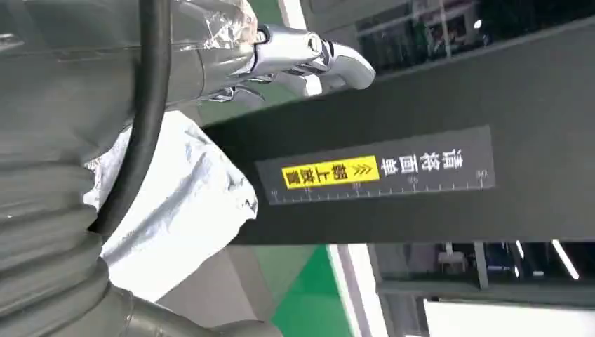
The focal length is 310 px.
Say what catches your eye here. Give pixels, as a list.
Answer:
- post [421,126]
- parcel [182,203]

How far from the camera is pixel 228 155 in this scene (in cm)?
40.0
